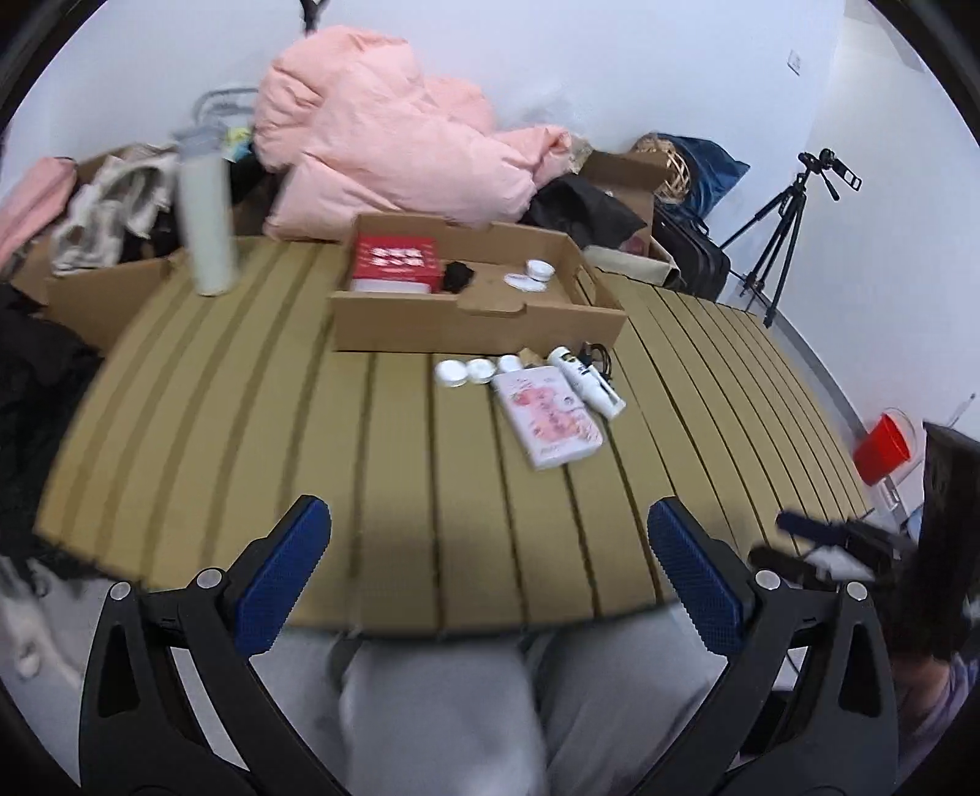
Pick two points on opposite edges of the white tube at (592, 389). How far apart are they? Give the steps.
True span ~ 9.5 cm
Edge pixels: (555, 349), (617, 415)
Apparent span = sqrt((617 - 555)**2 + (415 - 349)**2) = 91 px
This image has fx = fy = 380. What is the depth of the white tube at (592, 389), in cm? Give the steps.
Depth = focal length * true span / apparent span = 380 * 9.5 / 91 = 39.7 cm
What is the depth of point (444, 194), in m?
0.479
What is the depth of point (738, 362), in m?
0.542
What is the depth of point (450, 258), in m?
0.524
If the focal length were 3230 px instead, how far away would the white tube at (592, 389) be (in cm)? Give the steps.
Depth = focal length * true span / apparent span = 3230 * 9.5 / 91 = 337.2 cm
